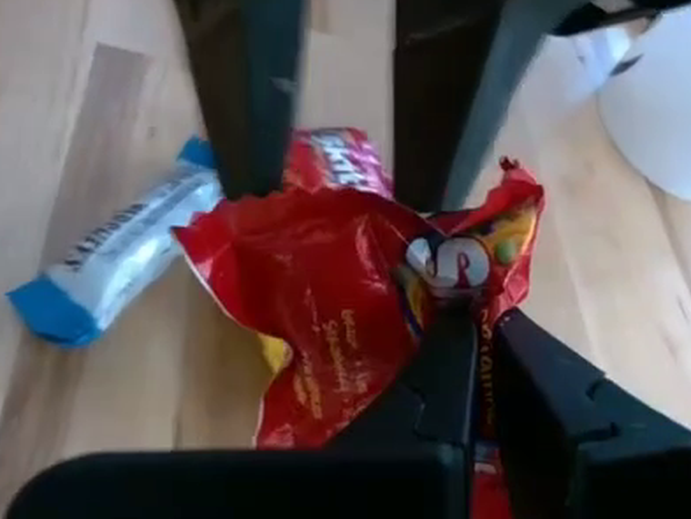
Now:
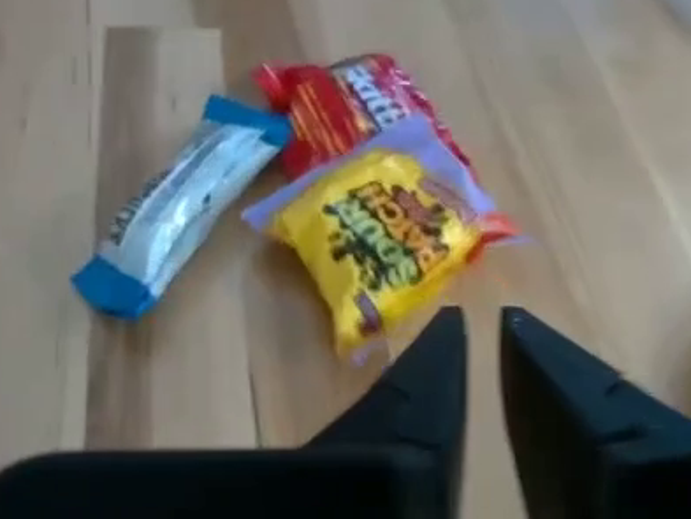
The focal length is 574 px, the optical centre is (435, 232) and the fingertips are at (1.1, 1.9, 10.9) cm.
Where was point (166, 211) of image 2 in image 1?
[131, 248]
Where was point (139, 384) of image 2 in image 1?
[60, 413]
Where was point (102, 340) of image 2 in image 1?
[29, 363]
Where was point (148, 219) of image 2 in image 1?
[113, 252]
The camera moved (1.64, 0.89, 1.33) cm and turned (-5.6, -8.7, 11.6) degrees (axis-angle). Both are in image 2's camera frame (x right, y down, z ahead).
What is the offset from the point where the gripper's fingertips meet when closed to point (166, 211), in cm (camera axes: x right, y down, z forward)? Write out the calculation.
Same point in image 1: (131, 248)
Lens distortion: small
Corrected for the turn = (131, 248) rotated by (5.6, 8.7, -11.6) degrees = (238, 241)
Disparity in x = 238 - 166 = 72 px
Pixels from centre = 238 - 435 = -197 px
Depth = (focal length * move right - pixels from centre * move ahead) / disparity = (574 * 1.64 - (-197) * 1.33) / 72 = (941.36 - (-262.01)) / 72 = 1203.37 / 72 = 16.7 cm
Right of the camera = (x - centre x) * depth / focal length = (166 - 435) * 16.7 / 574 = -7.8 cm
Down from the camera = (y - centre y) * depth / focal length = (211 - 232) * 16.7 / 574 = -0.6 cm
Offset = (right, down, depth) - fingertips = (-7.8, -0.6, 16.7) - (1.1, 1.9, 10.9) = (-8.9, -2.5, 5.8) cm
Between the fingers? no
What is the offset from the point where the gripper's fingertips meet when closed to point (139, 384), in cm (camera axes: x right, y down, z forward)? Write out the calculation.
Same point in image 1: (60, 413)
Lens distortion: small
Corrected for the turn = (60, 413) rotated by (5.6, 8.7, -11.6) degrees = (215, 398)
Disparity in x = 215 - 139 = 76 px
Pixels from centre = 215 - 435 = -220 px
Depth = (focal length * move right - pixels from centre * move ahead) / disparity = (574 * 1.64 - (-220) * 1.33) / 76 = (941.36 - (-292.6)) / 76 = 1233.96 / 76 = 16.2 cm
Right of the camera = (x - centre x) * depth / focal length = (139 - 435) * 16.2 / 574 = -8.4 cm
Down from the camera = (y - centre y) * depth / focal length = (384 - 232) * 16.2 / 574 = 4.3 cm
Offset = (right, down, depth) - fingertips = (-8.4, 4.3, 16.2) - (1.1, 1.9, 10.9) = (-9.5, 2.4, 5.3) cm
Between the fingers? no
